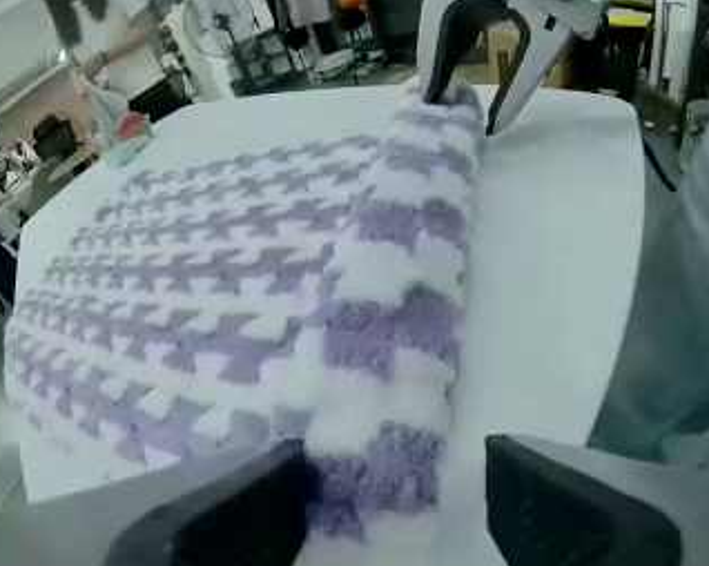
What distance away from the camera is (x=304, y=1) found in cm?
319.8

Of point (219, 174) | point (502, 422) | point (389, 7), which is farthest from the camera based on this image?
point (389, 7)

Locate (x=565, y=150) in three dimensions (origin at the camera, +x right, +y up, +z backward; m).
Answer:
(0.167, 0.108, -0.229)

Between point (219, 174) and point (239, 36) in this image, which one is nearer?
point (219, 174)

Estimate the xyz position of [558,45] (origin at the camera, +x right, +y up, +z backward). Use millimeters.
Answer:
(136, 167, -178)

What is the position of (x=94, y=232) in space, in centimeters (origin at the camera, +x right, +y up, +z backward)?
(-34.1, 6.3, -39.3)

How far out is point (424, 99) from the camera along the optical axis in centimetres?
25.4

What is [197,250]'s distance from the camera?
27.6 cm

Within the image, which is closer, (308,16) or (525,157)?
(525,157)

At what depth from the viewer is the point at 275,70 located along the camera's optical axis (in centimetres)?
385.8

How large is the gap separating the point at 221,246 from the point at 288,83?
14.237ft

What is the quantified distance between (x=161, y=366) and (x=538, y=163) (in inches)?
11.63

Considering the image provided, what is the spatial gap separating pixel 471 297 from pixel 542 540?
118 mm

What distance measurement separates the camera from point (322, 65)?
12.031ft

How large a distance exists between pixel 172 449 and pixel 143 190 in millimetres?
400

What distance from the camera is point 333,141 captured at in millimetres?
349

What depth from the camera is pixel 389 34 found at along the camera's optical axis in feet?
10.84

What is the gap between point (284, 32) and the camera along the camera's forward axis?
11.407ft

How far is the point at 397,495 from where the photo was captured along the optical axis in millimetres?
89

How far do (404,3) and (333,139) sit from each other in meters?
3.86

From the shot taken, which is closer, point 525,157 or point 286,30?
point 525,157

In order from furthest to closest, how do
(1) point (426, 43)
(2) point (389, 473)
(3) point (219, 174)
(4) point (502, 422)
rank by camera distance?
(3) point (219, 174) → (1) point (426, 43) → (4) point (502, 422) → (2) point (389, 473)

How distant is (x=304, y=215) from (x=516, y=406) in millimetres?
207
